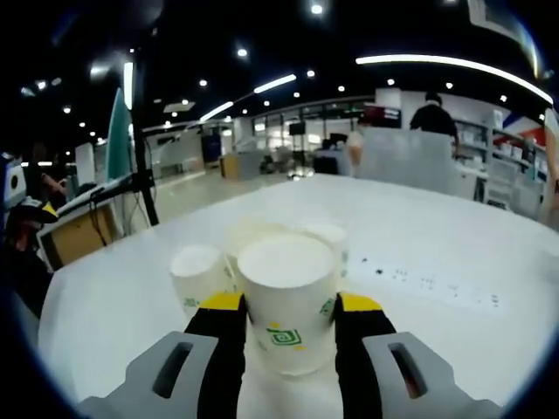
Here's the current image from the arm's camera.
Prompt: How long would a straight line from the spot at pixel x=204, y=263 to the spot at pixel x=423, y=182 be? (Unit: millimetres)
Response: 844 millimetres

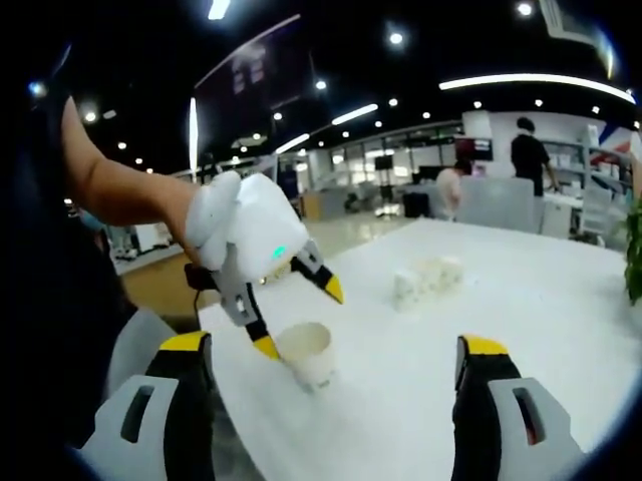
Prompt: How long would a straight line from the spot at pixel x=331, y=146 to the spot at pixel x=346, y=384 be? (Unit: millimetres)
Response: 6131 millimetres

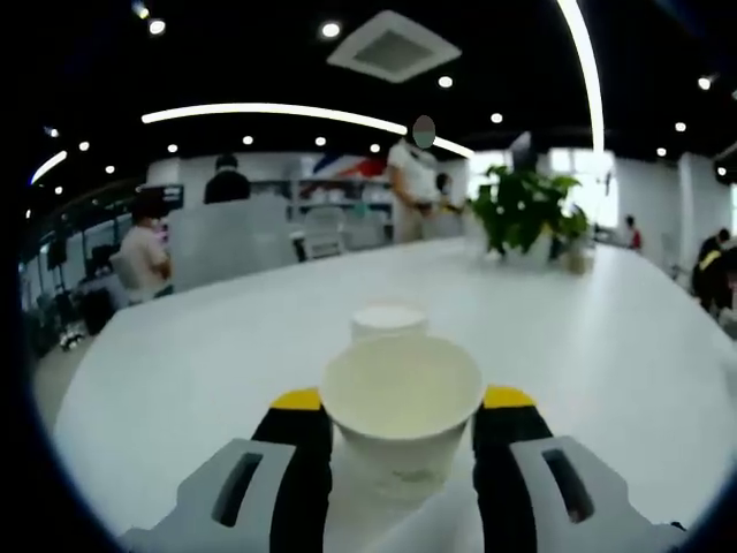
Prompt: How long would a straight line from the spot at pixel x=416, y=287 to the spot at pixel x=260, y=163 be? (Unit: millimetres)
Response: 5071 millimetres

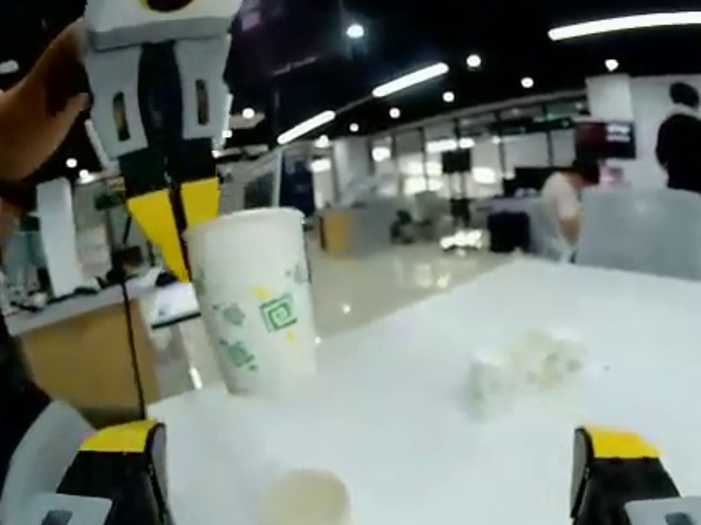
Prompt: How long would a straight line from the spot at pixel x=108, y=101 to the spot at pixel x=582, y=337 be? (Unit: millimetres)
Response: 723 millimetres

